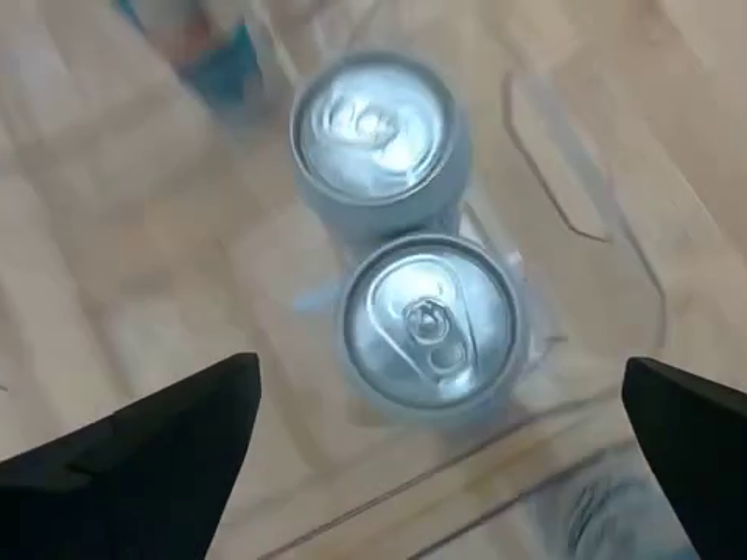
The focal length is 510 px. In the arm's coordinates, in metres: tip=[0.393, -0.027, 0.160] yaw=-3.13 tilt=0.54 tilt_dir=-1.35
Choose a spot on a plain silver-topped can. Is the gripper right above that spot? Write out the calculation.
Plain silver-topped can: at (378, 119)
Going straight down, the gripper lands at: (449, 368)
Gap right in the picture ≈ -0.021 m
Gap up in the picture ≈ 0.079 m
Picture right, in the arm's axes = (cos(yaw), sin(yaw)) = (cos(-3.13), sin(-3.13)) = (-1.000, -0.012)
Picture up, in the arm's axes = (-sin(yaw), cos(yaw)) = (0.012, -1.000)
Move = gap right · picture right + gap up · picture up = -0.021 · (-1.000, -0.012) + 0.079 · (0.012, -1.000) = (0.022, -0.079) m
Target = tip + move = (0.393, -0.027) + (0.022, -0.079) = (0.415, -0.106) m
Distance to move = √(0.022² + (-0.079)²) = 0.082 m
Lined up (within 0.02 m)? 0.082 ≥ 0.02, so no
